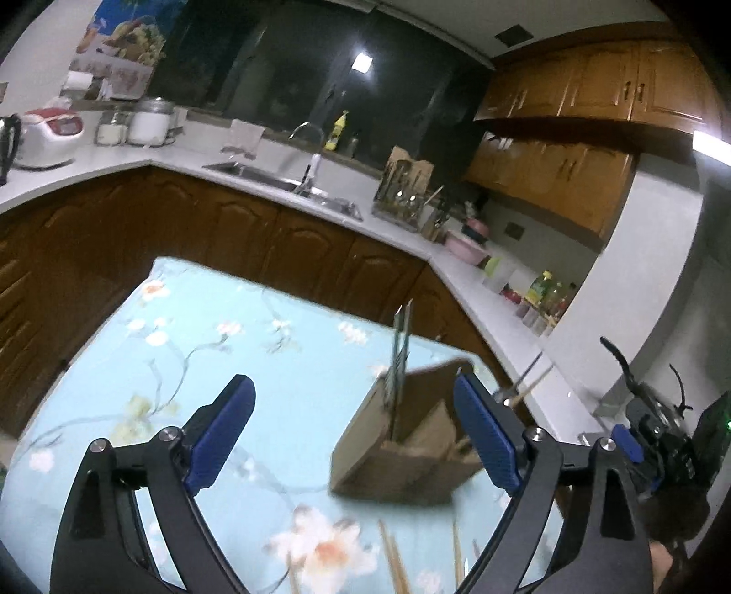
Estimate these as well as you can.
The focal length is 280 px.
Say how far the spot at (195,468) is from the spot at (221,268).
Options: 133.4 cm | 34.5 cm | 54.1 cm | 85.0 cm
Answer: 133.4 cm
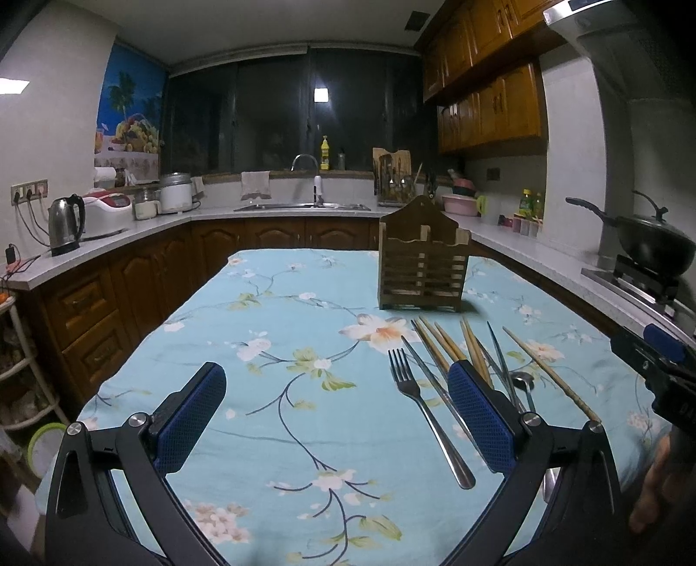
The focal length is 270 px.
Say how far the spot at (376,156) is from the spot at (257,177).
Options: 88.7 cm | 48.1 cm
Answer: 88.7 cm
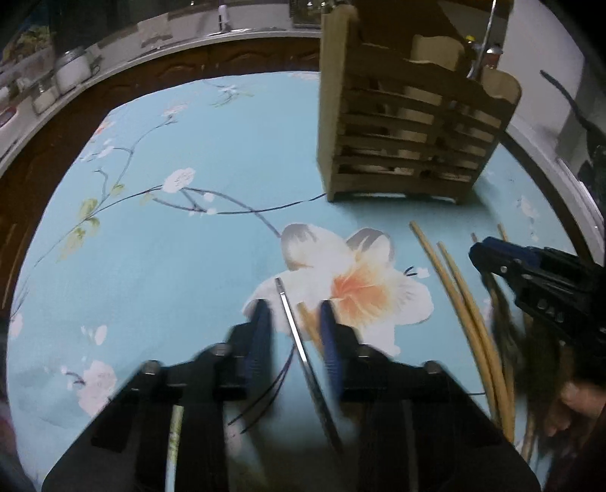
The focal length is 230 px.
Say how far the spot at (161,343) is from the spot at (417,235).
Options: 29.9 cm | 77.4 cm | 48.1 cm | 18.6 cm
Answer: 18.6 cm
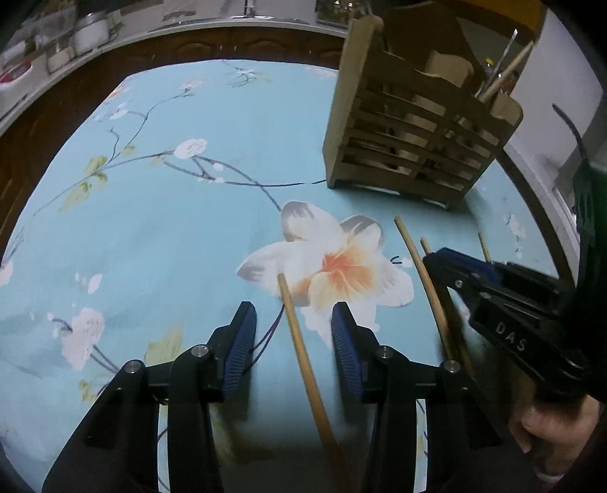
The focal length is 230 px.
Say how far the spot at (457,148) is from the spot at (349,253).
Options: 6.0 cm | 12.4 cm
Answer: 12.4 cm
